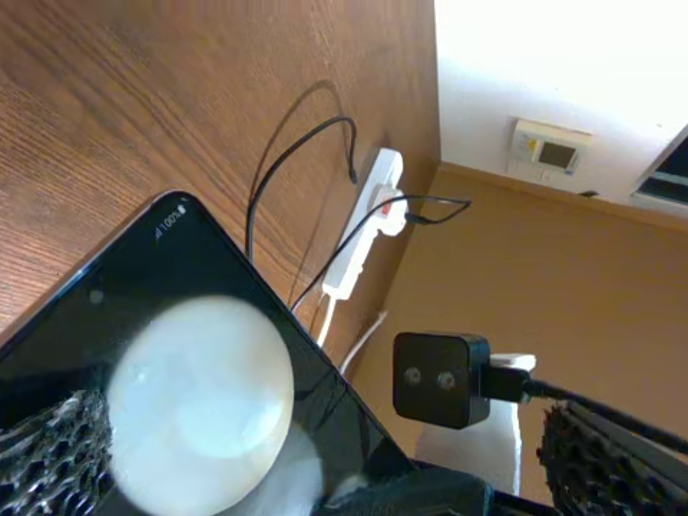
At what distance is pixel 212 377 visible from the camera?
0.393 ft

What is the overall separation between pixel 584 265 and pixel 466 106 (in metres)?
0.378

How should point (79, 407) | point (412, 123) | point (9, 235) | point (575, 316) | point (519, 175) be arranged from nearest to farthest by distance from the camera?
1. point (79, 407)
2. point (9, 235)
3. point (412, 123)
4. point (575, 316)
5. point (519, 175)

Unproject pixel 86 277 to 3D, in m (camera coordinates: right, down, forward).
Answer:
(-0.055, 0.004, 0.097)

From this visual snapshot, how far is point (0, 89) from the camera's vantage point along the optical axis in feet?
0.569

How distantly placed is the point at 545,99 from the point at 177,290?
754mm

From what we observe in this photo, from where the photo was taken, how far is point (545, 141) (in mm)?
821

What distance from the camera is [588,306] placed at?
862 mm

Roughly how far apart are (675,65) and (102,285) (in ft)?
2.326

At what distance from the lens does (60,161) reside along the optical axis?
0.206 m

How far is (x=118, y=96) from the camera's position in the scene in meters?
0.223

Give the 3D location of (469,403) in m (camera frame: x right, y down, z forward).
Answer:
(0.054, 0.063, 0.203)

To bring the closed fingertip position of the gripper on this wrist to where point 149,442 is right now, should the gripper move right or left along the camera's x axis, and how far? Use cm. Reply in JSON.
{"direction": "left", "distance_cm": 4.3}

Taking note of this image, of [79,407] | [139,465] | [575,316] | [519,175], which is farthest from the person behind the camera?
[519,175]

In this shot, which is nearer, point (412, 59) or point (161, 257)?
point (161, 257)

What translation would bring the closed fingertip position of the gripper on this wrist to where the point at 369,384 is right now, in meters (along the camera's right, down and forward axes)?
(0.051, 0.215, 0.819)

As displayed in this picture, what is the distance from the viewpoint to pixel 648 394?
79.2cm

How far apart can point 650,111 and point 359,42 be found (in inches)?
18.76

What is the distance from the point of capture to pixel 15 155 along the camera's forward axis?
186mm

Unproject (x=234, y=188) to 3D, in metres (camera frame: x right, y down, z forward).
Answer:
(-0.081, -0.051, 0.340)

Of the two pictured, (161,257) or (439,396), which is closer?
(161,257)

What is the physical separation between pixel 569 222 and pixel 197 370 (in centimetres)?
95.1

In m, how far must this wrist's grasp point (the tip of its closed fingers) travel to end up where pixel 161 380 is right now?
0.044

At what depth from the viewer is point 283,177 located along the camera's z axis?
400mm

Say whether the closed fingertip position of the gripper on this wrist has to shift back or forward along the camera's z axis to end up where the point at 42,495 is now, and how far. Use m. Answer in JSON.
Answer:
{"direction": "back", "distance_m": 0.021}

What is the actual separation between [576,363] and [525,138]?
411 mm

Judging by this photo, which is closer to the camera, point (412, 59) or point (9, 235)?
point (9, 235)
